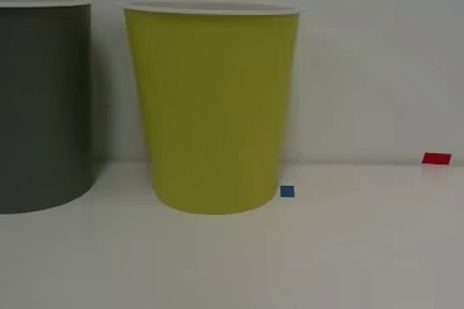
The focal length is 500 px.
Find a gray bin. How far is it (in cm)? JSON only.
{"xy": [37, 107], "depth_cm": 52.4}
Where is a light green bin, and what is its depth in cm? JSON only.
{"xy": [216, 107], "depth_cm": 52.4}
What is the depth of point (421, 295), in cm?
45.2
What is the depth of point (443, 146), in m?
0.770
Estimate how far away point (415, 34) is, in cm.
69.1
